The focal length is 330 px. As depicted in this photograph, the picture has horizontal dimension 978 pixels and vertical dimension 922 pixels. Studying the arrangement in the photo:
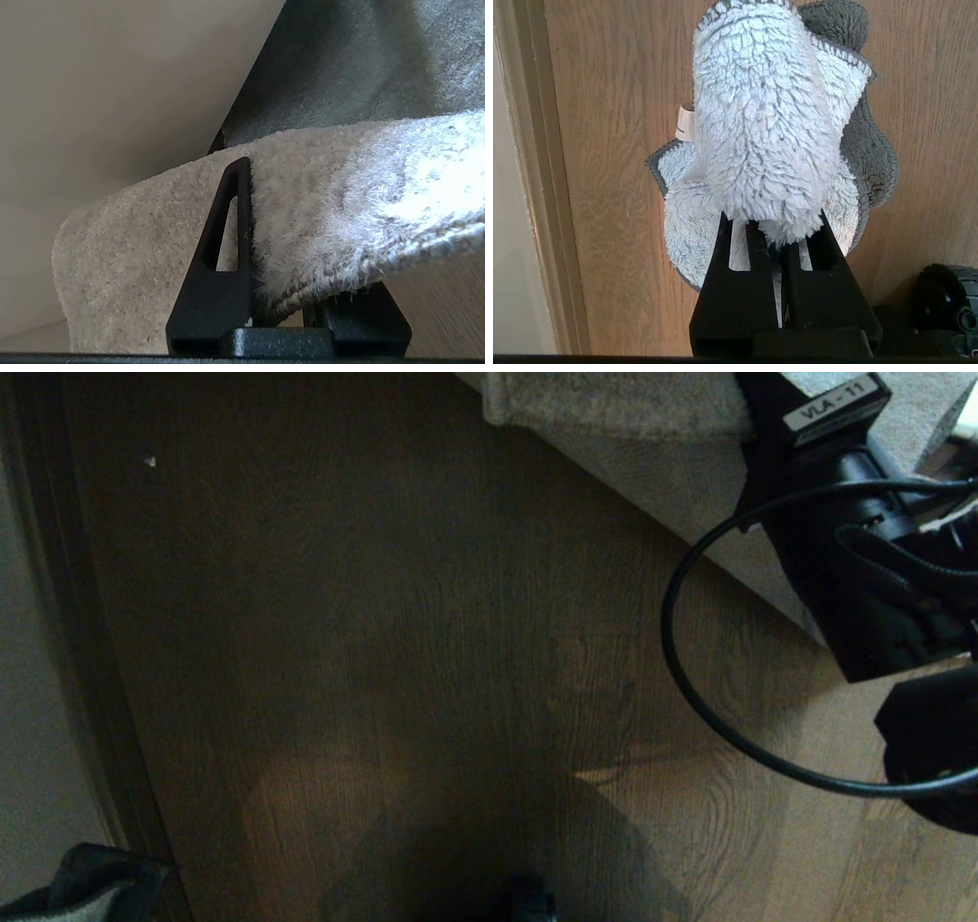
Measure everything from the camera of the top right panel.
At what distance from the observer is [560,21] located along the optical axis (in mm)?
375

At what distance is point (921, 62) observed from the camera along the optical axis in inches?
15.77

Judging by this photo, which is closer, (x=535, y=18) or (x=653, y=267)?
(x=535, y=18)

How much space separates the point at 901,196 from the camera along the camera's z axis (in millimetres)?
460

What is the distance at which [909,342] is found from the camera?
41.8 cm

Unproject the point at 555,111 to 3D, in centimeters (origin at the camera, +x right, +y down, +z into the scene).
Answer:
(-22.5, -8.9, 41.2)

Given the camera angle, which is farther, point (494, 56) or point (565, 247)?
point (565, 247)

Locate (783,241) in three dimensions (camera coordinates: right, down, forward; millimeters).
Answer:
(14, 18, 96)

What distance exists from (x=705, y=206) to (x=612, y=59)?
335mm

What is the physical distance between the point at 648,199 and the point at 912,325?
0.429 meters

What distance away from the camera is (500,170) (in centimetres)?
38.2

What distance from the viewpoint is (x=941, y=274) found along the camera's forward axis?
45.8 centimetres

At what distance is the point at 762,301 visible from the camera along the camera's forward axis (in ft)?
0.255

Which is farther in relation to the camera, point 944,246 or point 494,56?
point 944,246

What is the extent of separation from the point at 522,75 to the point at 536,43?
0.040 meters

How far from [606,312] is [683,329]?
12.7 cm

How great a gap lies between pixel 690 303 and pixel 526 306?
0.230 meters

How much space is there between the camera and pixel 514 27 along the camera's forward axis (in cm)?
36.0

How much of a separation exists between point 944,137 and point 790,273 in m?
0.443

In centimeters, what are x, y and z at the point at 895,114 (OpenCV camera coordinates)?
(20.7, -8.6, 42.2)

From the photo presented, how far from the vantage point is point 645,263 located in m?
0.493
